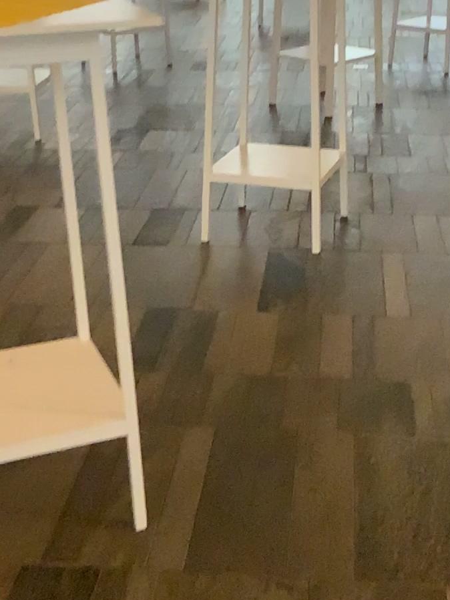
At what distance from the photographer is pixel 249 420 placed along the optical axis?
2982 millimetres

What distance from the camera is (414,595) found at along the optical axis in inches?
90.4

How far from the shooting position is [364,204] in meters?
4.61

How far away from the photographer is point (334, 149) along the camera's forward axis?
4.03 metres

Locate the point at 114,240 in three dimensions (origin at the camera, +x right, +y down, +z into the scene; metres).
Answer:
(-0.23, -0.12, 2.21)

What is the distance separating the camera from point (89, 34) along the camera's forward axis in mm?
2199

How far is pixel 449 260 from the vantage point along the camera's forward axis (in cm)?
404

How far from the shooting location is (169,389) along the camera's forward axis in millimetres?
3145

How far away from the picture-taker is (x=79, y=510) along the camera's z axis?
2587 millimetres

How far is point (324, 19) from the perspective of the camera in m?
3.80

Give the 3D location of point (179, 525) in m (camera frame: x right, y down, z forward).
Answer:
(-0.11, 0.53, 2.54)

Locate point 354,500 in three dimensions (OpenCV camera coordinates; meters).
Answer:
(0.31, 0.48, 2.62)
